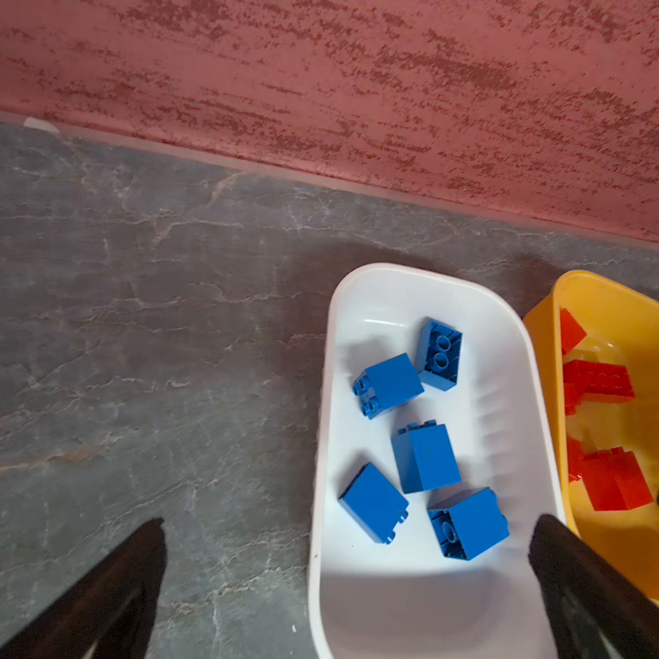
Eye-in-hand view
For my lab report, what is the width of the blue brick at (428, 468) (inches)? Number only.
1.6
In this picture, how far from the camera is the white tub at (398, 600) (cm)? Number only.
25.0
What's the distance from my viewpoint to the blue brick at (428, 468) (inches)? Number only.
10.2
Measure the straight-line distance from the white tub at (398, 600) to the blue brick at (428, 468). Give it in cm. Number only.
8.4
